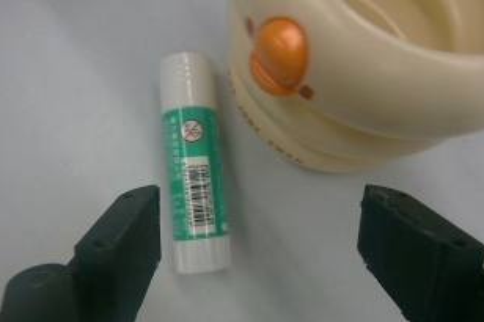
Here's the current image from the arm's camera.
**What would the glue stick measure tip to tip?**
95 millimeters.

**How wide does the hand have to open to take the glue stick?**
23 millimeters.

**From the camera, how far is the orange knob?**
78 millimeters.

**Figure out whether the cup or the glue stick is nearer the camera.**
The cup.

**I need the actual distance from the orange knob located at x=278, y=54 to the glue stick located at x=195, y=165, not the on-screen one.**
74 millimeters.

